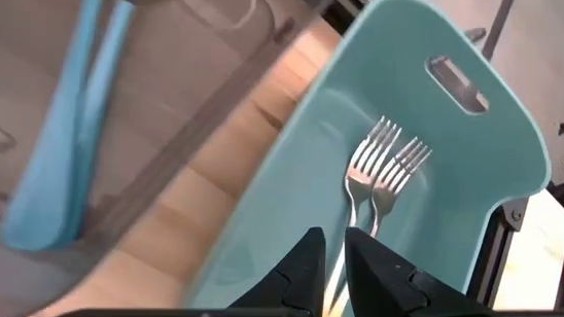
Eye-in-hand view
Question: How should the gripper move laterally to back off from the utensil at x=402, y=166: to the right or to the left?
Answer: left

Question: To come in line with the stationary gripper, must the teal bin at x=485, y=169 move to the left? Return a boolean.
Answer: true

